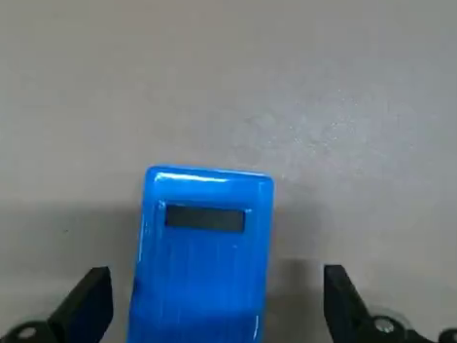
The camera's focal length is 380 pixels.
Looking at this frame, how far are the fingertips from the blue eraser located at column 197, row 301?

About 20 mm.

